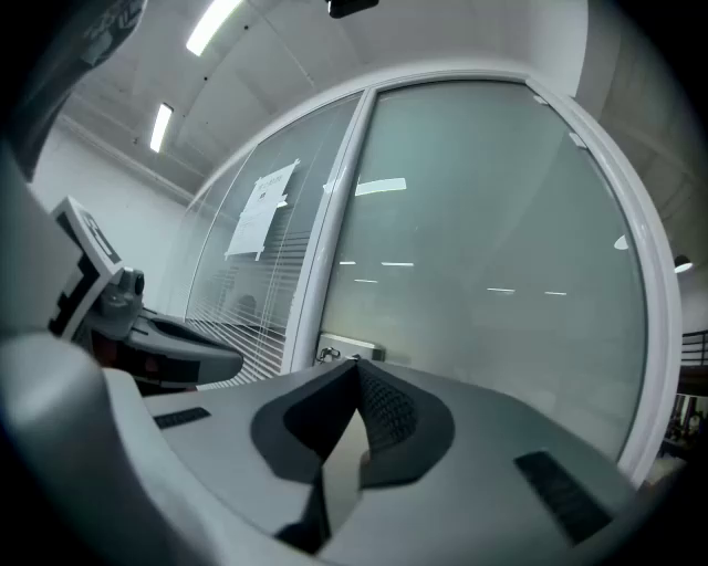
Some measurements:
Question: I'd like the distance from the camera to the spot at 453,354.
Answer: 28.9 centimetres.

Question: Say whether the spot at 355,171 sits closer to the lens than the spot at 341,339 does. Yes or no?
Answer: No.

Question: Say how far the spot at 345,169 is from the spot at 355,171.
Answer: 4.0 centimetres.

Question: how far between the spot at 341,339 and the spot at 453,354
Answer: 24.4 centimetres.

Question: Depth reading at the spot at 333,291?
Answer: 43.6 centimetres.

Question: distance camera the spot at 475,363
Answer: 26.6 centimetres.

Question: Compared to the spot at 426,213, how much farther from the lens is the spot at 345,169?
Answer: 11.8 centimetres.

